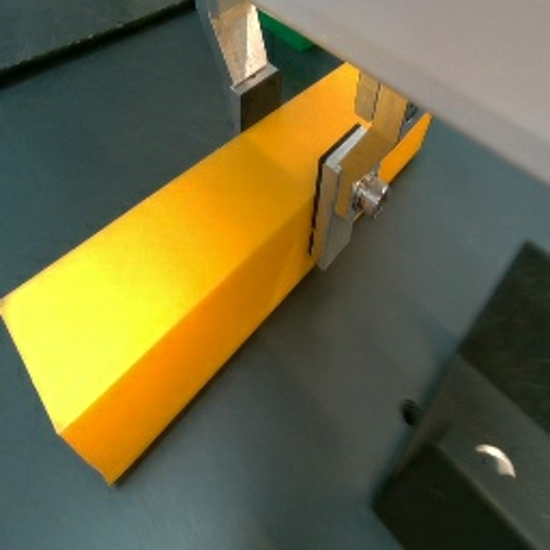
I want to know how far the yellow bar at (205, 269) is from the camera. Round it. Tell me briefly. Relative to the camera, the yellow bar at (205, 269) sits at a depth of 10 cm.
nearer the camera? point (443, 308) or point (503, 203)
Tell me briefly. Depth-wise, of point (443, 308) and point (503, 203), the nearer is point (443, 308).
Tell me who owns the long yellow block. I can't tell who owns the yellow block from the photo.
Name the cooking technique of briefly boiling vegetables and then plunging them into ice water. Blanching
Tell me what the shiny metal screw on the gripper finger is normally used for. A screw is normally used to fasten parts together.
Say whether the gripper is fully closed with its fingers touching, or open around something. Open around a yellow block
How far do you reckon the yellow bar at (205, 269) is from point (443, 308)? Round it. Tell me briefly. The direct distance between the yellow bar at (205, 269) and point (443, 308) works out to 11 cm.
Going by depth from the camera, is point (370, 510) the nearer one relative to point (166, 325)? No
